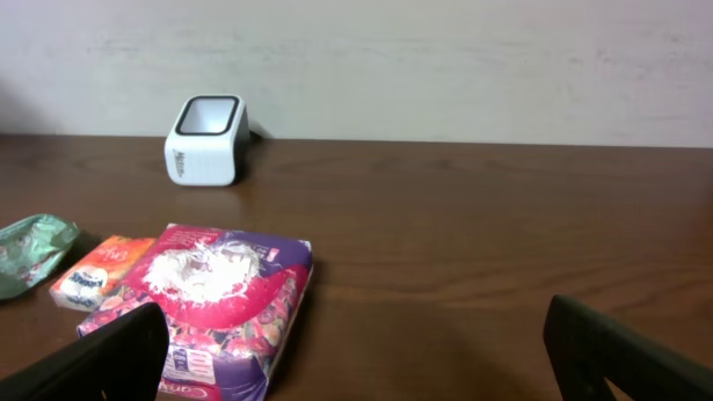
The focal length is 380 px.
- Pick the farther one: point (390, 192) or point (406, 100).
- Looks like point (406, 100).
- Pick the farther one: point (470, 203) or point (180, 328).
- Looks like point (470, 203).
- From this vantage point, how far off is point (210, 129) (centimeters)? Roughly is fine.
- Close to 48 centimeters.
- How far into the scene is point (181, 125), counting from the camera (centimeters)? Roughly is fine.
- 47 centimeters from the camera.
